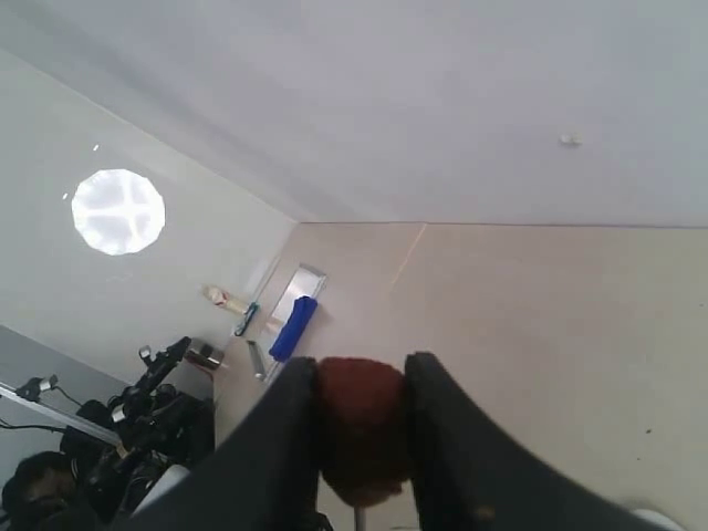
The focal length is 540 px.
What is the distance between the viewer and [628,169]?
0.401 m

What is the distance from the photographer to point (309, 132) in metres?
0.811

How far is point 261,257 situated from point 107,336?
61.4cm

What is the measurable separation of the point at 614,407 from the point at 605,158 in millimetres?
183

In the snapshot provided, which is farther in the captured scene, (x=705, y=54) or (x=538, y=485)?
(x=705, y=54)

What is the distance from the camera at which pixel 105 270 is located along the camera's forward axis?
1941 millimetres

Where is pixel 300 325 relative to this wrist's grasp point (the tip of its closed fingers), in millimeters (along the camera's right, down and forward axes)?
(-122, 157, 1148)

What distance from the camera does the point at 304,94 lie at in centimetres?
65.9

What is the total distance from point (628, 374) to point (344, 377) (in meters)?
0.372

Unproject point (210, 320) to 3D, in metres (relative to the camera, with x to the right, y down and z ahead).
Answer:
(-0.540, 0.291, 2.088)

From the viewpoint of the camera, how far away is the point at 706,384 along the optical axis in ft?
1.155

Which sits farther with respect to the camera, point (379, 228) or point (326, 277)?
point (326, 277)

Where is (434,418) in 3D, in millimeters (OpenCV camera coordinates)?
(13, 28, 89)

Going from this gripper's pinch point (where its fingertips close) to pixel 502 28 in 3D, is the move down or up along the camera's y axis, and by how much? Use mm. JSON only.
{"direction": "up", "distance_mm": 161}

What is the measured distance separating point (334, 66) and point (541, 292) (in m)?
0.304

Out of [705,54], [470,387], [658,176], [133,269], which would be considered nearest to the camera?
[705,54]

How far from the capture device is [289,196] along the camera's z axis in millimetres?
1572

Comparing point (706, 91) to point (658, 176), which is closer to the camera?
point (706, 91)

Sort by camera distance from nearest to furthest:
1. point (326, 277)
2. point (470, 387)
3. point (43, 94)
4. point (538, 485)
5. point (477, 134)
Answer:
point (538, 485)
point (477, 134)
point (470, 387)
point (326, 277)
point (43, 94)

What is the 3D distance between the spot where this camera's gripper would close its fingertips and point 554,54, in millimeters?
271

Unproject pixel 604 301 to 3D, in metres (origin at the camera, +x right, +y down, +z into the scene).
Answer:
(0.217, 0.049, 0.471)

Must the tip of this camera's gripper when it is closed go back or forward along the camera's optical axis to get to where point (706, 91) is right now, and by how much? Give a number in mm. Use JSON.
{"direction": "forward", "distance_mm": 160}

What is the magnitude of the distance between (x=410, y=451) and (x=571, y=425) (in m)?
0.372

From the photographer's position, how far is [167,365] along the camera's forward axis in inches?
68.12

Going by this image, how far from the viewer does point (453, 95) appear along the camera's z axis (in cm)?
44.1

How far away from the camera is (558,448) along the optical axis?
431mm
